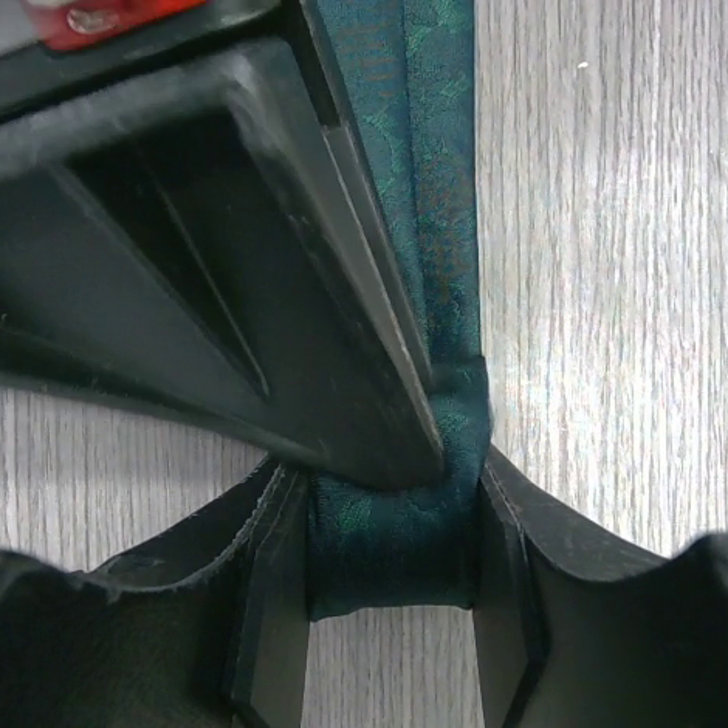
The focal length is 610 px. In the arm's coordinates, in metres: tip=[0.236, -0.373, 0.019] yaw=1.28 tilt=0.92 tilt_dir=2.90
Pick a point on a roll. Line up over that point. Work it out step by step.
Roll: pixel (389, 535)
Going straight down, the gripper lands at: (393, 447)
Error right in the picture: about 0.001 m
Error up in the picture: about -0.014 m
Picture right, in the arm's axes = (cos(yaw), sin(yaw)) = (cos(1.28), sin(1.28)) = (0.287, 0.958)
Picture up, in the arm's axes = (-sin(yaw), cos(yaw)) = (-0.958, 0.287)
Move = error right * picture right + error up * picture up = 0.001 * (0.287, 0.958) + (-0.014) * (-0.958, 0.287) = (0.014, -0.003) m
Target = tip + move = (0.236, -0.373) + (0.014, -0.003) = (0.250, -0.376) m
Distance to move = sqrt(0.014^2 + (-0.003)^2) = 0.014 m
Lined up before moving (within 0.02 m)? 0.014 < 0.02, so yes
